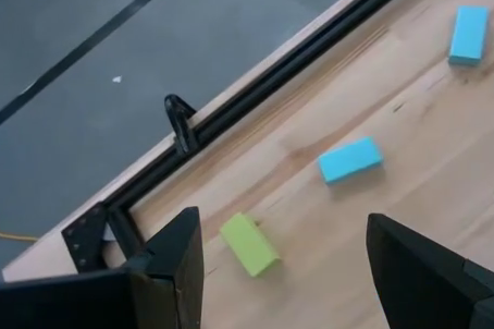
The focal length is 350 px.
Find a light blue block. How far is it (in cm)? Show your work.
Pixel: (350, 159)
Endpoints: (320, 171), (378, 147)
Apparent size = √((378 - 320)² + (171 - 147)²) = 63 px
True size ≈ 6.2 cm
Depth = focal length · true size / apparent size = 350 · 6.2 / 63 = 34.4 cm
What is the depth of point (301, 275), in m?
0.35
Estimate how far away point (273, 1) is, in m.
1.53
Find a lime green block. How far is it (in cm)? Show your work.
Pixel: (250, 244)
Endpoints: (230, 219), (266, 267)
Apparent size = √((266 - 230)² + (267 - 219)²) = 60 px
True size ≈ 6.0 cm
Depth = focal length · true size / apparent size = 350 · 6.0 / 60 = 35.0 cm
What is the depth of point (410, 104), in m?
0.37
